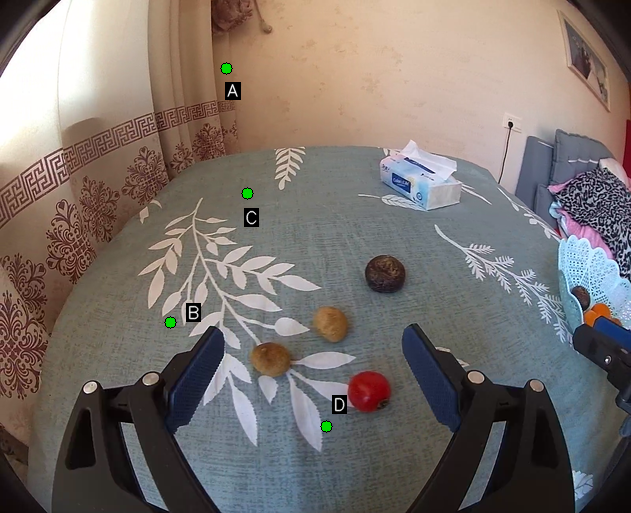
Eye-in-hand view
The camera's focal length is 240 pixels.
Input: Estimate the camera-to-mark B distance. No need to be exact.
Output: Maybe 196 millimetres.
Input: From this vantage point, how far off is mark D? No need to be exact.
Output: 135 millimetres, roughly.
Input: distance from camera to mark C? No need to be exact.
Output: It's roughly 388 millimetres from the lens.
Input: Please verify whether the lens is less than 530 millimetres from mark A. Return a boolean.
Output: false
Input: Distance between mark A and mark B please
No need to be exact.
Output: Straight line: 1049 millimetres.
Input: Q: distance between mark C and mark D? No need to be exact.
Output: I get 358 millimetres.
